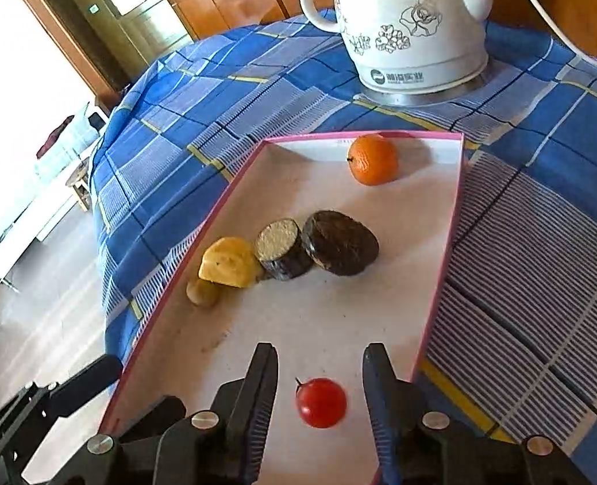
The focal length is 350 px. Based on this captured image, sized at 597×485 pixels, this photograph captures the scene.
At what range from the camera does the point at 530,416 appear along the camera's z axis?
0.440ft

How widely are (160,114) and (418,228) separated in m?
0.601

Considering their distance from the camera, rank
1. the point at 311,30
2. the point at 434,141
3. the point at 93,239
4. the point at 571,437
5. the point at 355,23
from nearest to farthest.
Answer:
1. the point at 571,437
2. the point at 434,141
3. the point at 355,23
4. the point at 311,30
5. the point at 93,239

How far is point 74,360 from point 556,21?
1683mm

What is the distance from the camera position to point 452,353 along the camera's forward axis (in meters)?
0.172

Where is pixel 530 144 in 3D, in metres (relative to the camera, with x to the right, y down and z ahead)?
(0.180, -0.080, 0.227)

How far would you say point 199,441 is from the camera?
0.068 metres

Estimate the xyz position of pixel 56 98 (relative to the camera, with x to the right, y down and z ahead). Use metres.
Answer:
(-1.818, -1.087, 2.022)

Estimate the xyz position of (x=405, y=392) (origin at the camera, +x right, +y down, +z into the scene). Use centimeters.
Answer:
(2.9, 4.1, 8.7)

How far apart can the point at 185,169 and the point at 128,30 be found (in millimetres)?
4184

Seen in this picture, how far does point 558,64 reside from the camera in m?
0.276

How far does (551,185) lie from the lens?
0.200 meters

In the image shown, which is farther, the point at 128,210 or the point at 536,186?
the point at 128,210

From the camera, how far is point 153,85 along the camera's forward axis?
763 mm

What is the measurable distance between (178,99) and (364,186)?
53.4 centimetres

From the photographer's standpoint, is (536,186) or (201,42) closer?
(536,186)

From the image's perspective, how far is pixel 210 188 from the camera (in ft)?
1.157

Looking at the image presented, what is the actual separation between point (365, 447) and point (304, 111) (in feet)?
1.103

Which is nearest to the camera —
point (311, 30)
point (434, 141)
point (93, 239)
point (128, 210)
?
point (434, 141)

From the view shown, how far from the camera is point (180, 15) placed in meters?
1.206

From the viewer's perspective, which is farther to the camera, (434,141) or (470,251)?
(434,141)

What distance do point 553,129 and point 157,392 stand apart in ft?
1.242

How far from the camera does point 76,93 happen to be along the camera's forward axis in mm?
2095
